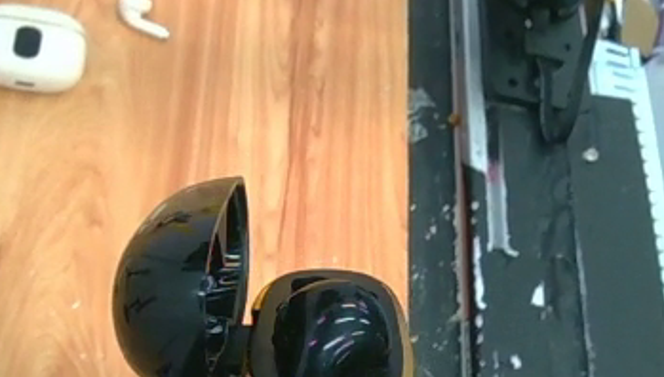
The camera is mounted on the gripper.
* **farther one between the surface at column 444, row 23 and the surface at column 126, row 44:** surface at column 444, row 23
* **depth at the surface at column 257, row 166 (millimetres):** 438
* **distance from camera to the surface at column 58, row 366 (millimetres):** 355
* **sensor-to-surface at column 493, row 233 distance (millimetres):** 457
